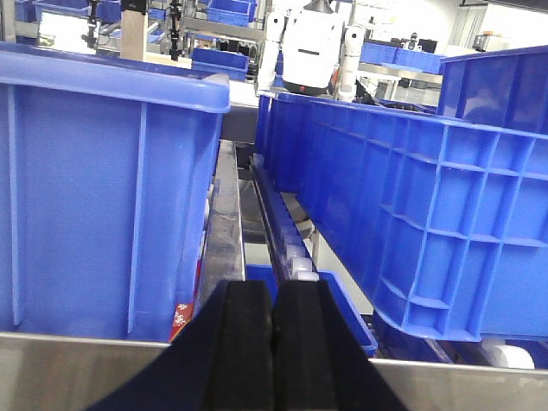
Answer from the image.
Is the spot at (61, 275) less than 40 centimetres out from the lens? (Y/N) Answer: Y.
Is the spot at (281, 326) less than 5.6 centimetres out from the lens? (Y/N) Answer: N.
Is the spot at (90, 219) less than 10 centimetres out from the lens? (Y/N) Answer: N.
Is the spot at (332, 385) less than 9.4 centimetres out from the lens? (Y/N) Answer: Y.
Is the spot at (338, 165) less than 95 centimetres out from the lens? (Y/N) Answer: Y.
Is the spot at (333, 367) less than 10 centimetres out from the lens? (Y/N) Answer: Y.
